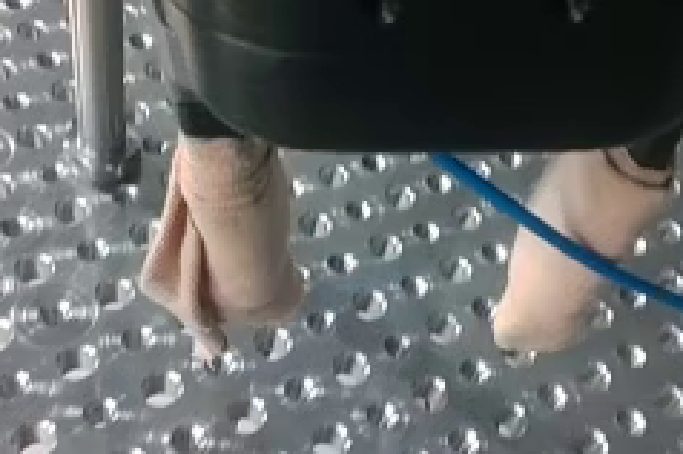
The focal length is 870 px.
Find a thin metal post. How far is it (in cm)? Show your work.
Pixel: (96, 119)
Edge pixels: (70, 23), (122, 21)
Size in pixels = sqrt((122 - 70)^2 + (23 - 21)^2) = 52 px
Physical size ≈ 1.2 cm
Distance = focal length * physical size / size in pixels = 870 * 1.2 / 52 = 20.1 cm
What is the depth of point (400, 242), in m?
0.240
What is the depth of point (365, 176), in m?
0.253
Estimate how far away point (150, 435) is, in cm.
19.1
